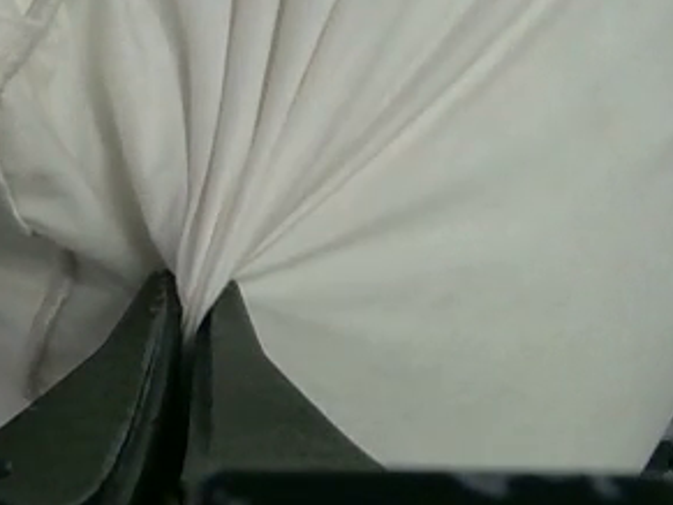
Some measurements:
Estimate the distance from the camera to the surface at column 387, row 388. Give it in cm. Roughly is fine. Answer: 15
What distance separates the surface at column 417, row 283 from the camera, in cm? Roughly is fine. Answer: 16
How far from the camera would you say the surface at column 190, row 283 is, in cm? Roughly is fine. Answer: 13
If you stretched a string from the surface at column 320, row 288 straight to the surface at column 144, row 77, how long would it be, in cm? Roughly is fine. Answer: 4
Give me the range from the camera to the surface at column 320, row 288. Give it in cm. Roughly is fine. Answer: 14
